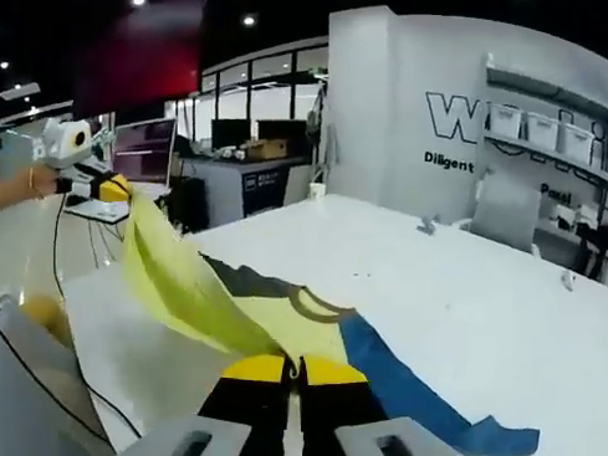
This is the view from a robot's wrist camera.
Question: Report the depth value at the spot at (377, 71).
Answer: 2270 mm

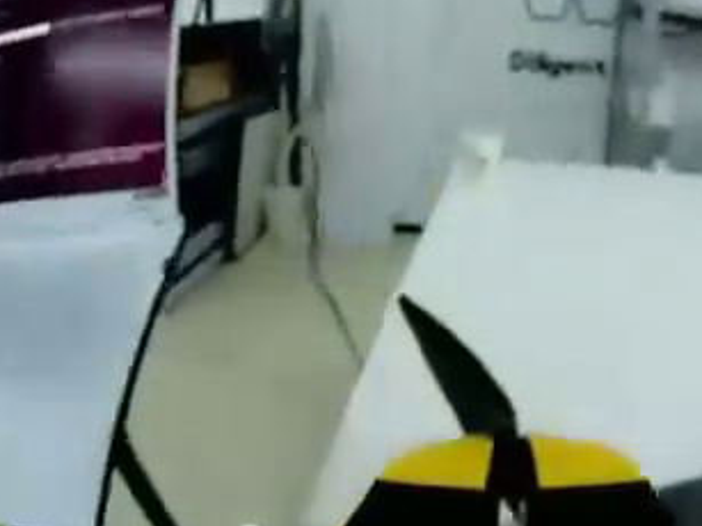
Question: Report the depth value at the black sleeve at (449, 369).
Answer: 145 mm

